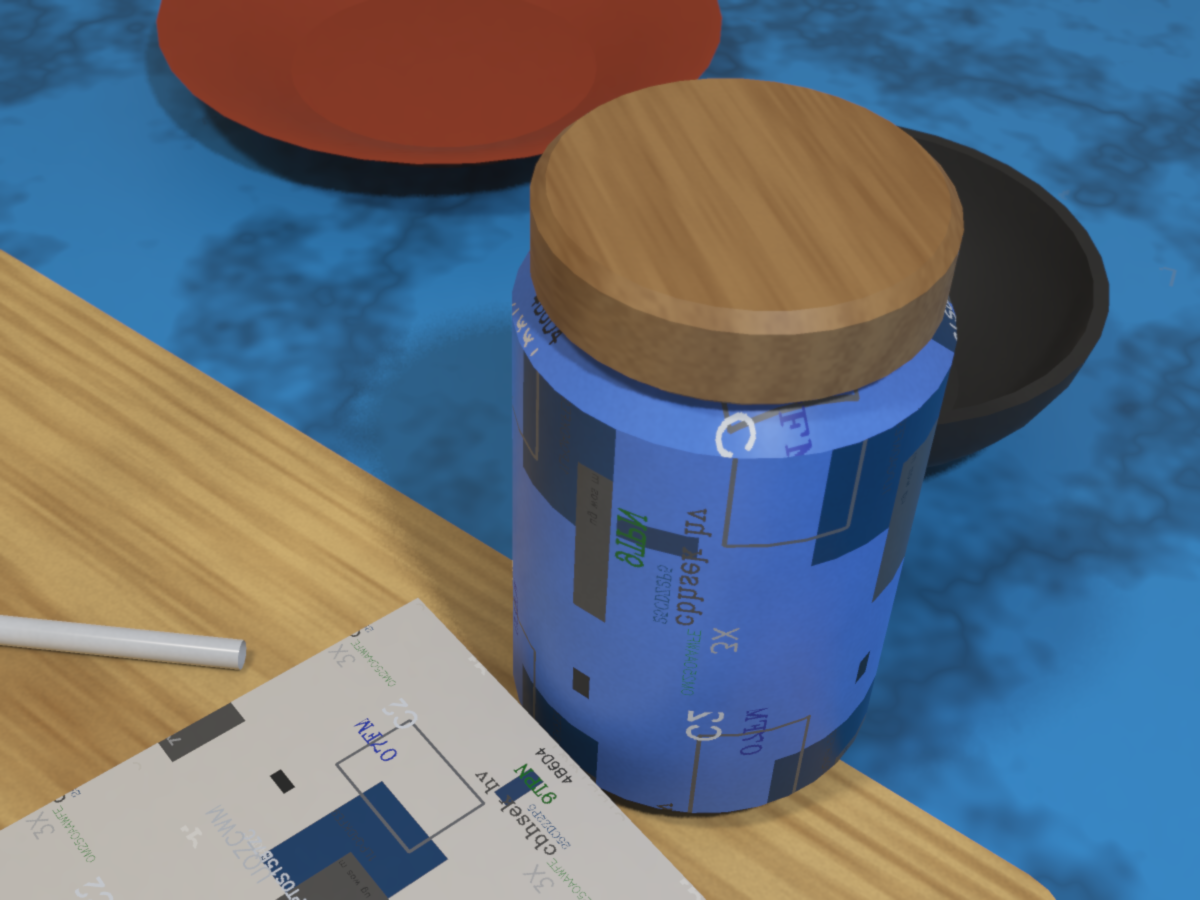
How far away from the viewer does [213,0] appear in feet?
1.375

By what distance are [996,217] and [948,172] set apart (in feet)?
0.048

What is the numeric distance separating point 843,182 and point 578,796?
10.0 centimetres

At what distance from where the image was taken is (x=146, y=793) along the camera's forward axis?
24.2 cm

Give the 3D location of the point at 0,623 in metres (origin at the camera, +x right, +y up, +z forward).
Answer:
(-0.104, -0.030, 0.280)

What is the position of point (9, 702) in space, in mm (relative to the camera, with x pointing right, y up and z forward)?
(-100, -43, 274)

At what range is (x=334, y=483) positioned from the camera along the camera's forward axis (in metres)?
0.315

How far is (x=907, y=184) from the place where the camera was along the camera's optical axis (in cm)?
21.2

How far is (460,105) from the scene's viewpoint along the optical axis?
1.340 ft

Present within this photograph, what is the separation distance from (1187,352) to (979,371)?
0.053m

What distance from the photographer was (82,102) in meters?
0.411

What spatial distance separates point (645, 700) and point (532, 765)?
2.2cm

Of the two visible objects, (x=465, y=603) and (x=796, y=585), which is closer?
(x=796, y=585)

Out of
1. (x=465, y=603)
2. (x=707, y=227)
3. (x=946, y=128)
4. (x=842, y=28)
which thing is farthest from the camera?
(x=842, y=28)

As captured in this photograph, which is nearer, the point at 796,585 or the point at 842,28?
the point at 796,585

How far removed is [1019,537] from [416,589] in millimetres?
116

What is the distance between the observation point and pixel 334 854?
0.235 m

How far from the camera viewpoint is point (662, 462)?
20.5 centimetres

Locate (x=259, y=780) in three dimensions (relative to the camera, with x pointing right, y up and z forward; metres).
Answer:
(-0.051, -0.050, 0.244)

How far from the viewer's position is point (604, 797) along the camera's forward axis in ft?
0.800

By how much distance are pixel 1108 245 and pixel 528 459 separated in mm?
208

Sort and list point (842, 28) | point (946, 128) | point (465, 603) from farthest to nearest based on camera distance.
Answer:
1. point (842, 28)
2. point (946, 128)
3. point (465, 603)

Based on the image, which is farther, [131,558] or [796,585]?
[131,558]
